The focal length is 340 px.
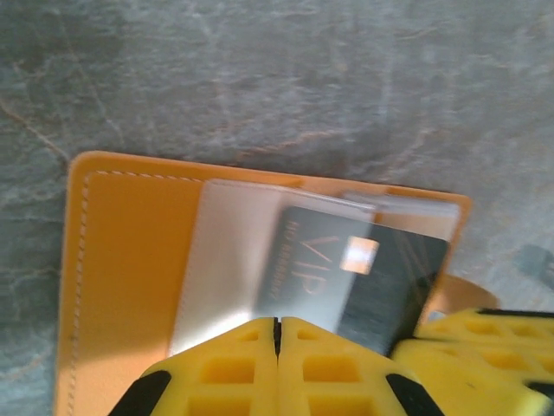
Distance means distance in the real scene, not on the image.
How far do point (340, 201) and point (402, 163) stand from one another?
0.142 ft

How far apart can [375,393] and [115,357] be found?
69 mm

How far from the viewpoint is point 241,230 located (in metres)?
0.095

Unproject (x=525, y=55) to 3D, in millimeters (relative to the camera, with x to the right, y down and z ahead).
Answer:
(110, -67, 147)

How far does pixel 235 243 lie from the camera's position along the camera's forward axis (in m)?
0.095

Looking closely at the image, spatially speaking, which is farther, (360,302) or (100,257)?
(360,302)

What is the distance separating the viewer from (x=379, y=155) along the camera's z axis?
0.397 ft

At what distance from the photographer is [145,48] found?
0.235 feet

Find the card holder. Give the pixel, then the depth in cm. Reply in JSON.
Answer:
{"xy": [131, 261], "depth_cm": 8.4}

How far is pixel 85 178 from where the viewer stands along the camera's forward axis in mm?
73

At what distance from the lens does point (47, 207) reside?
0.239 feet

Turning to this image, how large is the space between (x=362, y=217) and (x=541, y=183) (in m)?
0.172

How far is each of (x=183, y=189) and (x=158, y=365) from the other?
0.040 m

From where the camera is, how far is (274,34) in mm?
85

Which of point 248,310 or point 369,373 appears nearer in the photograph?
point 369,373

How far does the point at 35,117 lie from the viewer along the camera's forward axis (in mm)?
66

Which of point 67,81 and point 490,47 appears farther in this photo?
point 490,47

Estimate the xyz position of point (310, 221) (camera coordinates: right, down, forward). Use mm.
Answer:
(11, 4, 100)
